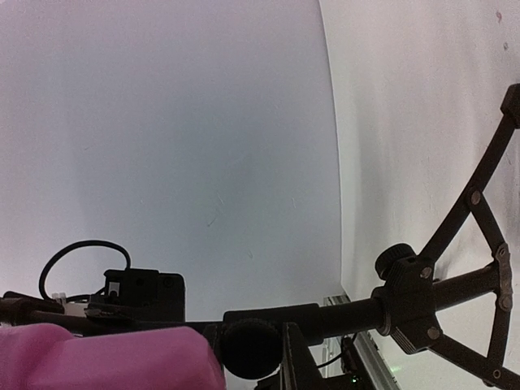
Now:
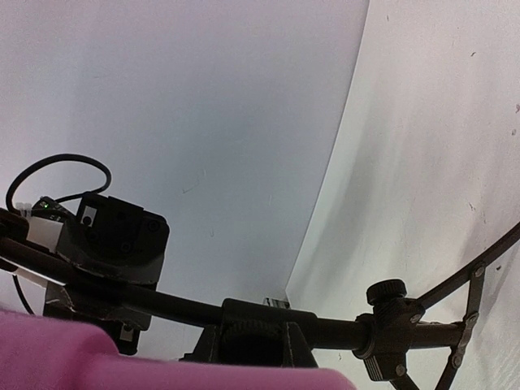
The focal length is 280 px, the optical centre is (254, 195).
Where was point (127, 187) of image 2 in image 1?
[155, 240]
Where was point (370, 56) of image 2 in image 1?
[336, 28]
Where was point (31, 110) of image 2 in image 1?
[43, 199]
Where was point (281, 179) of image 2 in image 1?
[298, 181]
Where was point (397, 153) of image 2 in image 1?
[395, 116]
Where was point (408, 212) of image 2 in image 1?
[426, 175]
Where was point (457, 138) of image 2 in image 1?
[446, 79]
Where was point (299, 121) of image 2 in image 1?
[294, 118]
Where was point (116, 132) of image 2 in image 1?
[126, 193]
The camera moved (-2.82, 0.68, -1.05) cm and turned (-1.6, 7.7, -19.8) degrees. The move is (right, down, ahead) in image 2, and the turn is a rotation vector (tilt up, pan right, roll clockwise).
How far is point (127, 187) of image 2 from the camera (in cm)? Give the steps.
Same point in image 1: (155, 240)
Lens distortion: too large to triangulate
Estimated depth: about 46.1 cm
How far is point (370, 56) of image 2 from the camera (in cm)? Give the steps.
Same point in image 1: (336, 28)
Lens distortion: too large to triangulate
Estimated depth: about 37.6 cm
